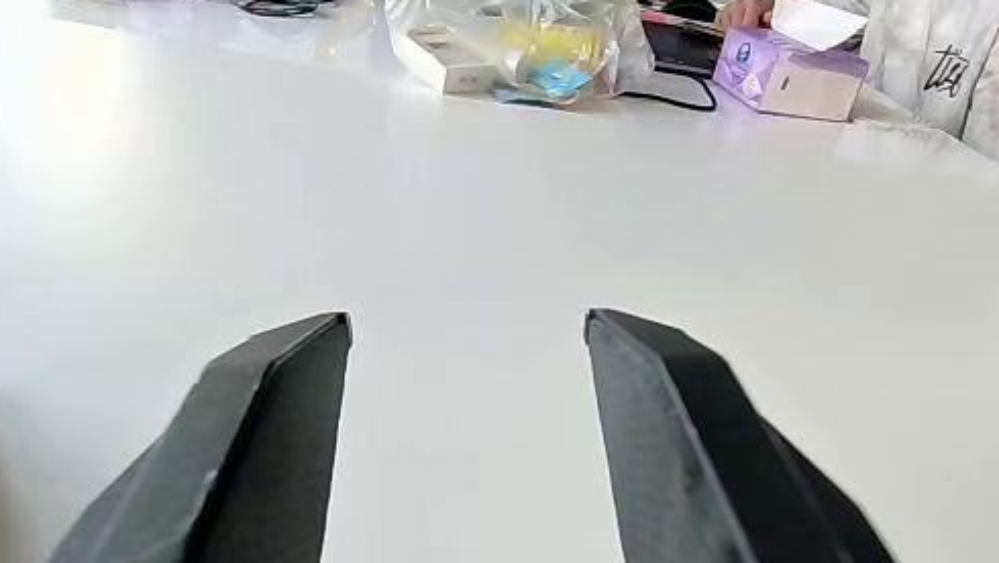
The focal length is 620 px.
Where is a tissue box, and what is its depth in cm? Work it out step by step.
Location: (771, 70)
Endpoints: (721, 58), (854, 96)
Size in pixels = sqrt((854 - 721)^2 + (96 - 58)^2) = 138 px
Actual size ≈ 14.8 cm
Distance from the camera = focal length * actual size / size in pixels = 620 * 14.8 / 138 = 66.5 cm
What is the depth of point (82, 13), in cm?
62.1
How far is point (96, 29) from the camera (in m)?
0.578
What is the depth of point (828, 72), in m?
0.642
